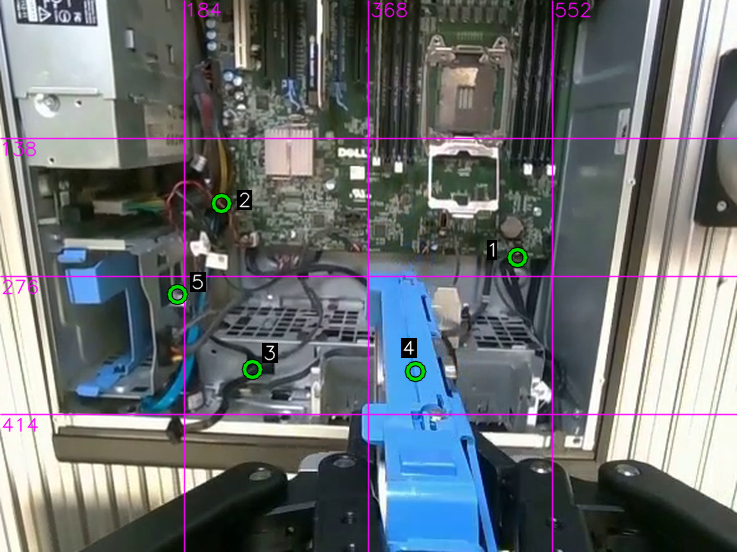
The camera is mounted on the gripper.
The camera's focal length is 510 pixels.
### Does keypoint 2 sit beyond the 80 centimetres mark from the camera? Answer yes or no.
No.

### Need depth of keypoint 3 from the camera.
44.2 centimetres.

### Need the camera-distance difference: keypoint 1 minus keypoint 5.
7.0 centimetres.

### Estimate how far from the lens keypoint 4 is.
15.3 centimetres.

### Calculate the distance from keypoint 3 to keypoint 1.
27.3 centimetres.

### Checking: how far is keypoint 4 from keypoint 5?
32.8 centimetres.

